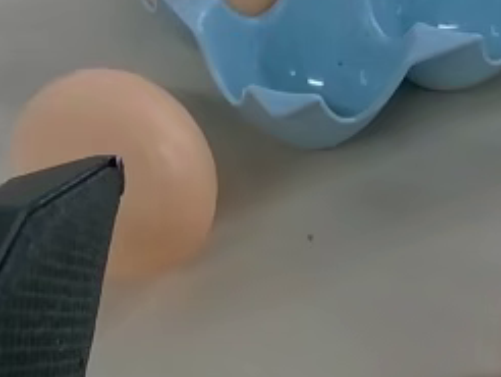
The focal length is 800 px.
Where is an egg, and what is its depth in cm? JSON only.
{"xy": [98, 113], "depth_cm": 16.0}
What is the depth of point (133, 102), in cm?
16.4
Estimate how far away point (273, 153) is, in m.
0.209
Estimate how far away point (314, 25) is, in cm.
20.8
